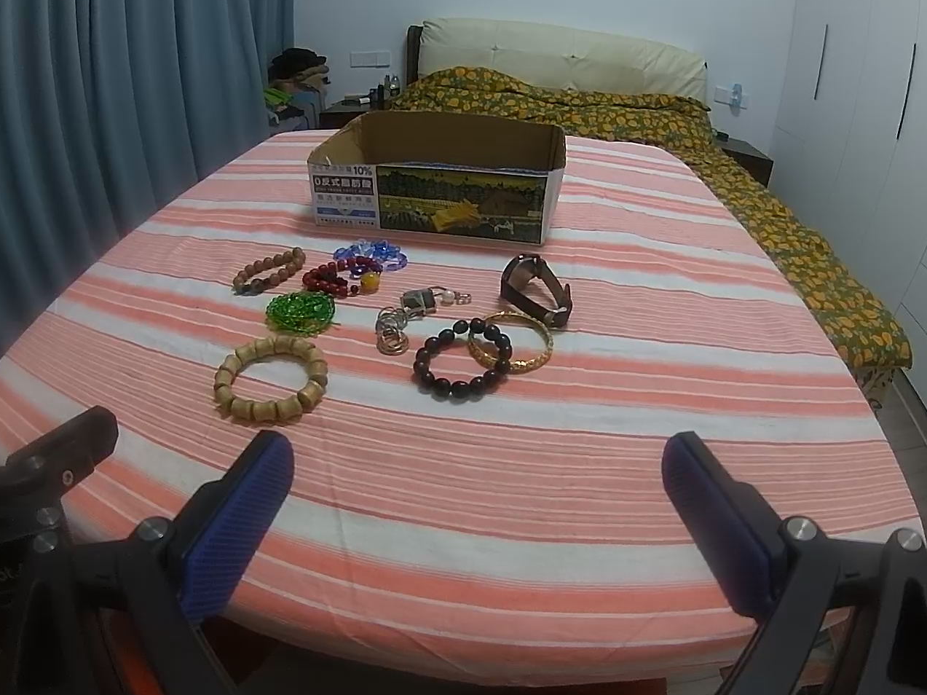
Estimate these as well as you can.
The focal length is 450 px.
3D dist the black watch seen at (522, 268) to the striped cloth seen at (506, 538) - 9.5 in
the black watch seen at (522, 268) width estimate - 2.7 in
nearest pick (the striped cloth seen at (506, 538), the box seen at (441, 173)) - the striped cloth
